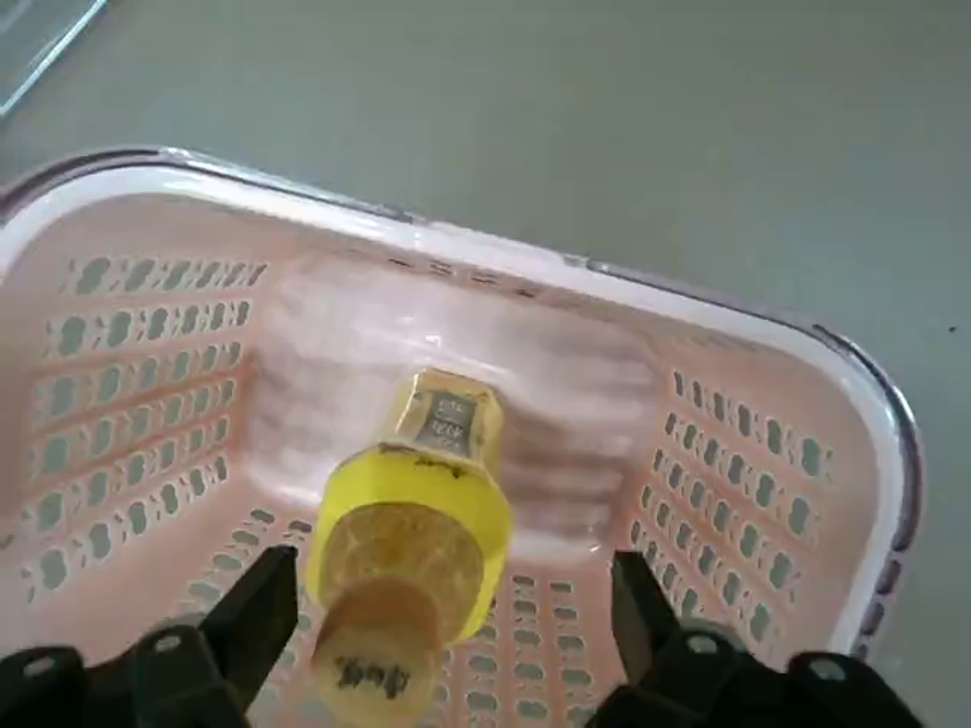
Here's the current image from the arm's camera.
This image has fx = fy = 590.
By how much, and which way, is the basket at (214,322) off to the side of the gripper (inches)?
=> That's 5 inches to the left.
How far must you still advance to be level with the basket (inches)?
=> That'd be 5 inches.
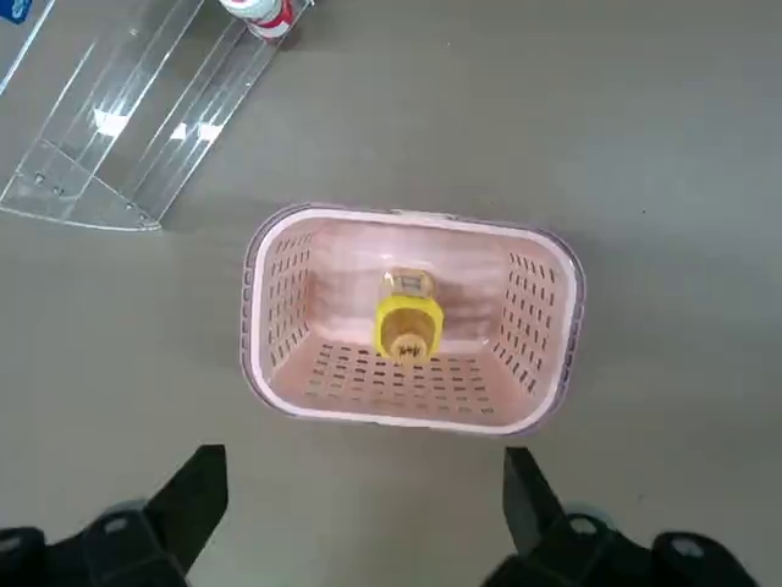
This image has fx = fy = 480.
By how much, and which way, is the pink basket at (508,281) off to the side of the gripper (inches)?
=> That's 5 inches to the right.
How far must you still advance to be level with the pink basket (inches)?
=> That'd be 16 inches.
